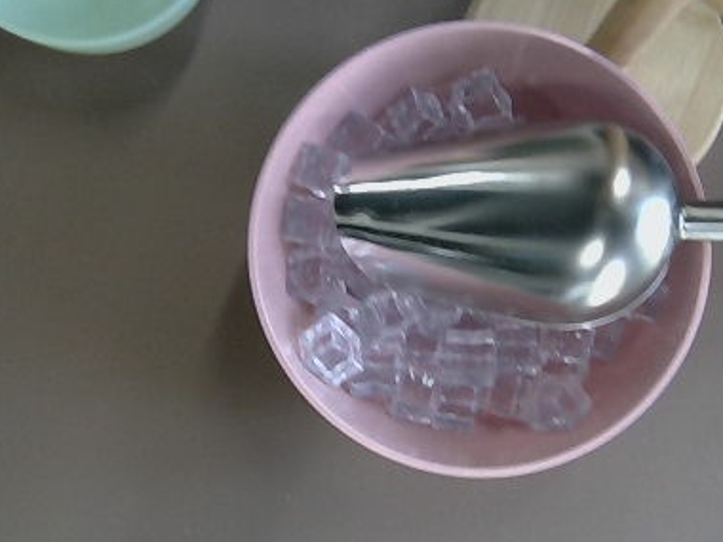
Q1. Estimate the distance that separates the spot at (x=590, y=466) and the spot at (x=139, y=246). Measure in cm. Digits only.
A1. 26.6

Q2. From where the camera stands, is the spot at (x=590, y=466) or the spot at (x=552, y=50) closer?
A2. spot at (x=552, y=50)

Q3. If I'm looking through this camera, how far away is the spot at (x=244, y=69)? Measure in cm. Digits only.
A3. 48.4

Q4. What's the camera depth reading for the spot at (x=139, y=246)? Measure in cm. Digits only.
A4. 47.1

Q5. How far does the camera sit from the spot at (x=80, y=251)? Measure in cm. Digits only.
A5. 47.1

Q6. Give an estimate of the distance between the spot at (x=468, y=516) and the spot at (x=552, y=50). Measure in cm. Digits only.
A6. 23.7

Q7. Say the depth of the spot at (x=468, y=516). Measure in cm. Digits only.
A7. 45.4

